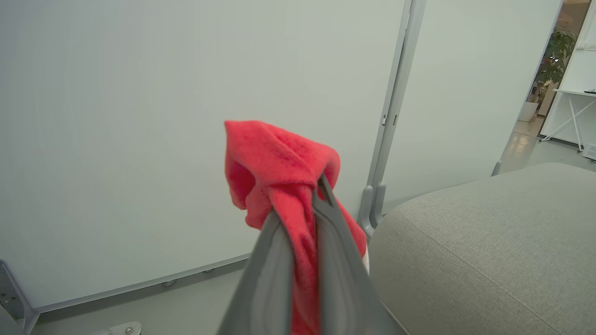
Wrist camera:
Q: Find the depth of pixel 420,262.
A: approximately 0.446 meters
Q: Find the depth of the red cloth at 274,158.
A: approximately 0.080 meters
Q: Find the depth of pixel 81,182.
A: approximately 0.426 meters
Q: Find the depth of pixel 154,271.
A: approximately 0.571 meters
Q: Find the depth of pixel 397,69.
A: approximately 0.693 meters
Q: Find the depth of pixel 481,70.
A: approximately 0.871 meters
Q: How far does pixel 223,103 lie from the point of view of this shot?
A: approximately 0.494 meters
